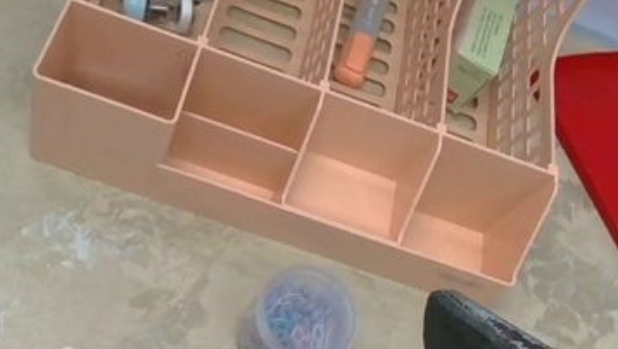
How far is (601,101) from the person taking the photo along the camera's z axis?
2.230ft

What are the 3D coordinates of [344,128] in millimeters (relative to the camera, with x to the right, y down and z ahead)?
(21, -29, 483)

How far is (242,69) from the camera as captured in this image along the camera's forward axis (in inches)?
17.74

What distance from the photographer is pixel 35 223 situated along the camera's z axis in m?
0.45

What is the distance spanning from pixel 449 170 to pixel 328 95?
10.0 cm

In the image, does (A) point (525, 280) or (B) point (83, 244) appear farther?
(A) point (525, 280)

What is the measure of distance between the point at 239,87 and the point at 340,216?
111 mm

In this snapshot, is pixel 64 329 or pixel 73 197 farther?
pixel 73 197

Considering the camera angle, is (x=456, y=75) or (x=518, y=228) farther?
(x=456, y=75)

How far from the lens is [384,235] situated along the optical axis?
0.50 meters

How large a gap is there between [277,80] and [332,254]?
0.12m

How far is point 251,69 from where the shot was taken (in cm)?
45.0

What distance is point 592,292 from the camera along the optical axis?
0.57 meters

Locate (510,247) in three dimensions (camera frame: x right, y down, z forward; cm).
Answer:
(13.4, 5.0, 51.3)

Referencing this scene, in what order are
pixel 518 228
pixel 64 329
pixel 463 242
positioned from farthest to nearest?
pixel 463 242
pixel 518 228
pixel 64 329

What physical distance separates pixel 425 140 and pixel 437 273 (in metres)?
0.09

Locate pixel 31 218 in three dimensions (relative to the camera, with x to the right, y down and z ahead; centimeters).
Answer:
(-17.2, 2.7, 44.6)

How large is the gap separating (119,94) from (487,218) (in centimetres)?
27.0

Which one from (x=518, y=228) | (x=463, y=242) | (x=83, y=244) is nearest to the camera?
(x=83, y=244)

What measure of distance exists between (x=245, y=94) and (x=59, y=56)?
115 millimetres

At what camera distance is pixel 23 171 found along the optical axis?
0.46 metres

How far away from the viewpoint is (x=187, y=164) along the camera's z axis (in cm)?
47.7

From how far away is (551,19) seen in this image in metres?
0.57
